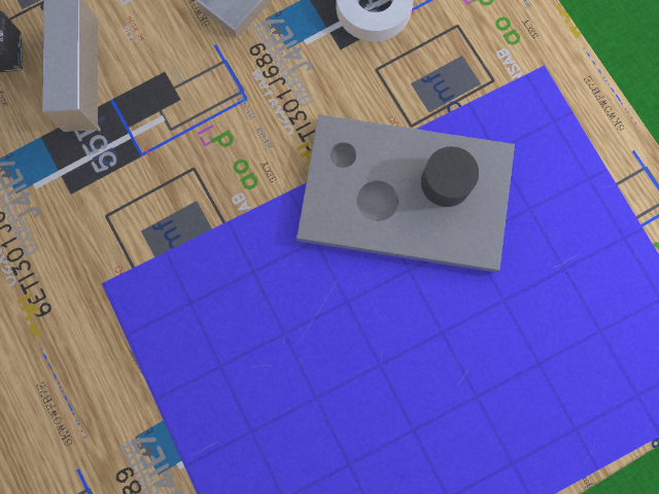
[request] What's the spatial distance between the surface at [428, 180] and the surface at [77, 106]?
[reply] 28 cm
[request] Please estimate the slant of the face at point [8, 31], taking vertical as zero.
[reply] 0°
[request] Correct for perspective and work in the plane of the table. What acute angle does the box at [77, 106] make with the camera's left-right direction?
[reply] 86°
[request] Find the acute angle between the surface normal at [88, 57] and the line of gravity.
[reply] 90°
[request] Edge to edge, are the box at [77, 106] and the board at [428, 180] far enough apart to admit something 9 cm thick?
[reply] yes
